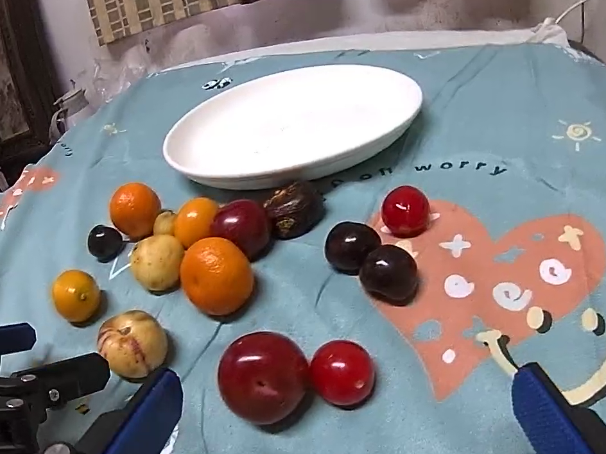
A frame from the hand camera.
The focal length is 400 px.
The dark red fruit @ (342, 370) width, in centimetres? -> 3
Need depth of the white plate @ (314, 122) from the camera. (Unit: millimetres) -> 390
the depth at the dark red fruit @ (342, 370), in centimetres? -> 16
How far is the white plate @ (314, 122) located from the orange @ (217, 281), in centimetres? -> 24
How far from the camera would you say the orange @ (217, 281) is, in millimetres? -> 203
